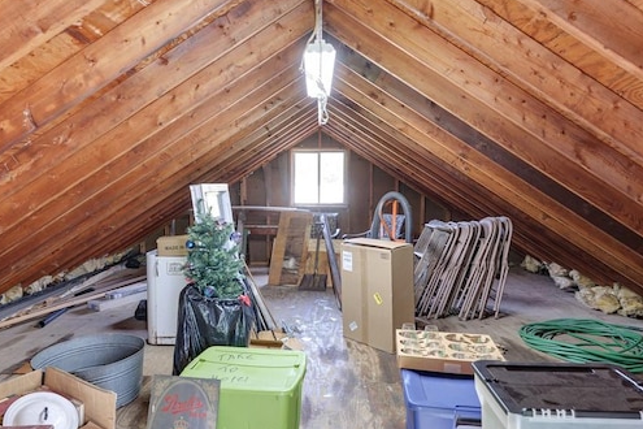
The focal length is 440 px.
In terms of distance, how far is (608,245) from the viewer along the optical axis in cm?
362

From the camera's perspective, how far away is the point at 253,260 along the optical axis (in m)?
7.83

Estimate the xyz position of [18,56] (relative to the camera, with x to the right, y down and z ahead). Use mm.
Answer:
(-1016, -530, 1433)

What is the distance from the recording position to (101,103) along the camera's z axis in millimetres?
2336

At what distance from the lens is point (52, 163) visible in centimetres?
232

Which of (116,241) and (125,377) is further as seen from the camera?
(116,241)

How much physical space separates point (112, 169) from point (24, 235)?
0.87 meters

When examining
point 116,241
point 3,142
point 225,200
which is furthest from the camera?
point 116,241

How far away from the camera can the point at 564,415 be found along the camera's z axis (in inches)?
50.3

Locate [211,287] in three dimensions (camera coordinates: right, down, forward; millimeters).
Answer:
(-724, 477, 2872)

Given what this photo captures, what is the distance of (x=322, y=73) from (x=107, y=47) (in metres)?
1.08

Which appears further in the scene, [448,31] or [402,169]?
[402,169]

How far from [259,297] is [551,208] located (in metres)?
2.51

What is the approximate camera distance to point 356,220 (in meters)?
8.13

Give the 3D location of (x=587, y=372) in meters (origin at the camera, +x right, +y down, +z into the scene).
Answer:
(0.97, 0.57, 1.64)

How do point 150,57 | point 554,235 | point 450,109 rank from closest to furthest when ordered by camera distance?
point 150,57 → point 450,109 → point 554,235

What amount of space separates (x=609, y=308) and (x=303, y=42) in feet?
14.0

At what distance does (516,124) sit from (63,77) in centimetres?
235

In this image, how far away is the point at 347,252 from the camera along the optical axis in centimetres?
379

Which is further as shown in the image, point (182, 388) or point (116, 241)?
point (116, 241)

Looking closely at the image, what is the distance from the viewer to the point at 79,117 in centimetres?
231

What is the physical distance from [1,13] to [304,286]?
4.69 m

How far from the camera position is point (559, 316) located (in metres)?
4.72
